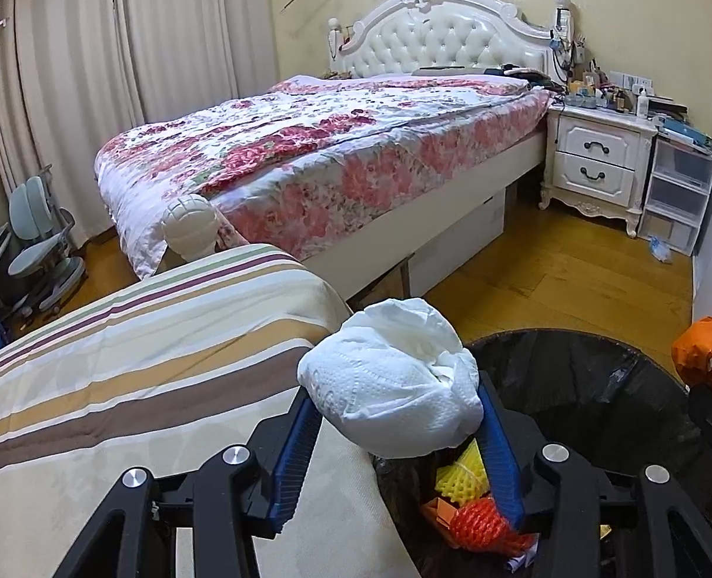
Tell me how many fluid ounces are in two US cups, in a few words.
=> 16 fluid ounces
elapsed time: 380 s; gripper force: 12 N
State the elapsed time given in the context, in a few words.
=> 380 s
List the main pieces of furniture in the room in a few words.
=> Bed, nightstand, drawer unit, chair
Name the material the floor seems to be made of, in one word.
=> Wood
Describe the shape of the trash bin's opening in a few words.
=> Round
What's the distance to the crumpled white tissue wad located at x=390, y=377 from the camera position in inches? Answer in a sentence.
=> In camera coordinates, the crumpled white tissue wad located at x=390, y=377 has a depth of 3.5 in.
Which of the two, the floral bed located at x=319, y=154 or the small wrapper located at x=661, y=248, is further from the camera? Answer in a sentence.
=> From the camera's viewpoint, the farther of the floral bed located at x=319, y=154 and the small wrapper located at x=661, y=248 is the small wrapper.
